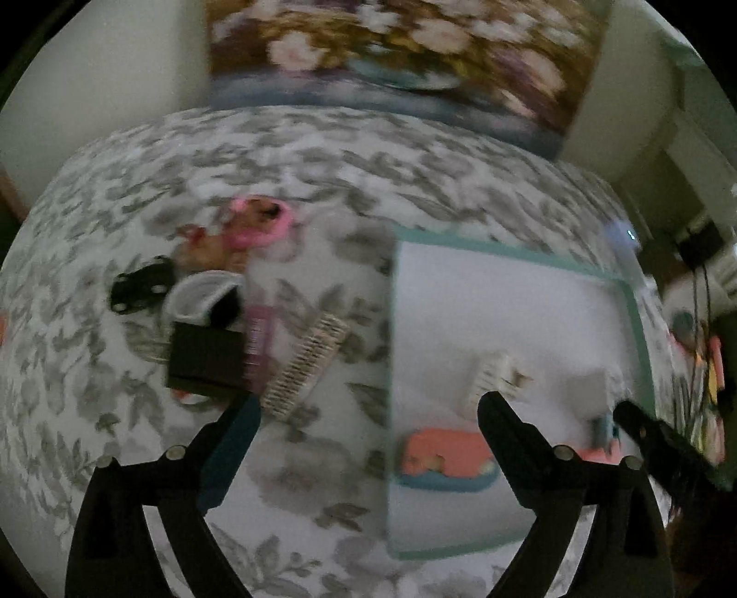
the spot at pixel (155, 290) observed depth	18.3 cm
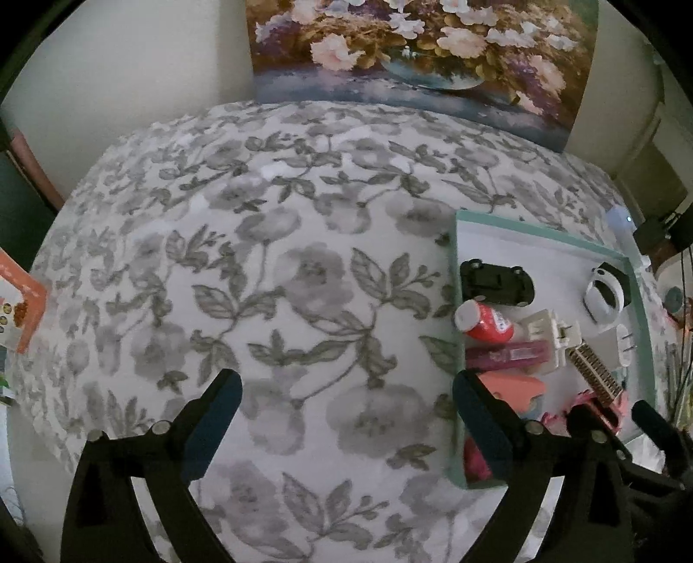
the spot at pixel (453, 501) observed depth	14.9 cm
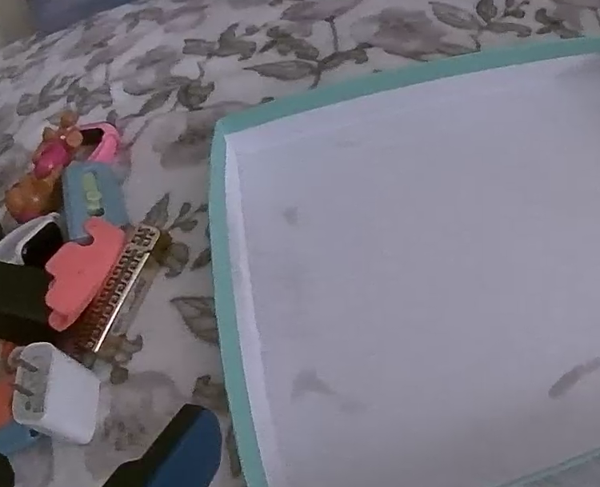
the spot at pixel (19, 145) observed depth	40.0 cm
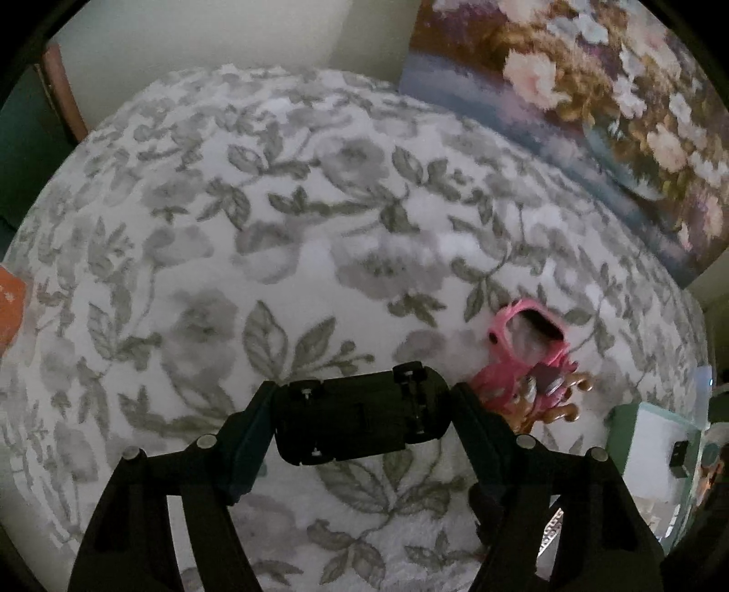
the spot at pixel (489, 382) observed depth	13.4 cm
